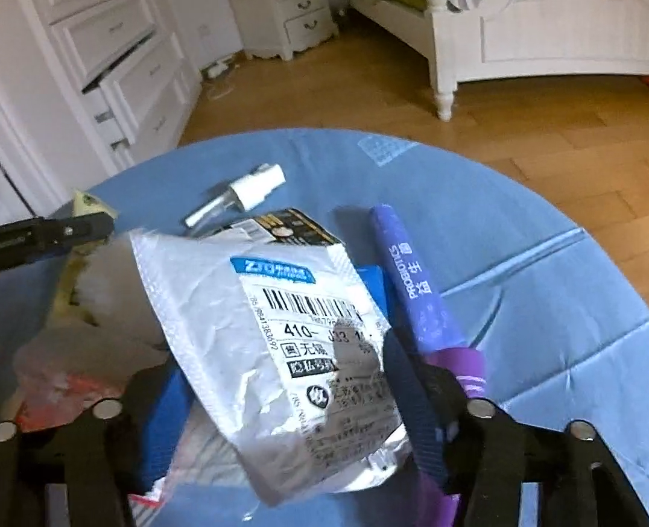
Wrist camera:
Pixel 32,495 and the white courier bag located at 280,345: distance? Round it. 3 inches
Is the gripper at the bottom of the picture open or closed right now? Open, with its jaws apart
What is the distance between pixel 457,13 and pixel 259,374, measured point to point? Round it. 53 inches
i need the depth for pixel 488,223
Round it. 8 inches
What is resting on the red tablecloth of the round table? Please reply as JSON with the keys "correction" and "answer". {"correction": "The round table's covering is blue, not red.", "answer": "A pile of items, including a white plastic mailer with a printed label and a purple tube."}
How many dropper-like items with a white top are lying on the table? There is one.
Range to the white courier bag located at 280,345? Round it. 4 inches
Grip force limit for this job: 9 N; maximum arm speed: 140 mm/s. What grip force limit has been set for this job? 9 N
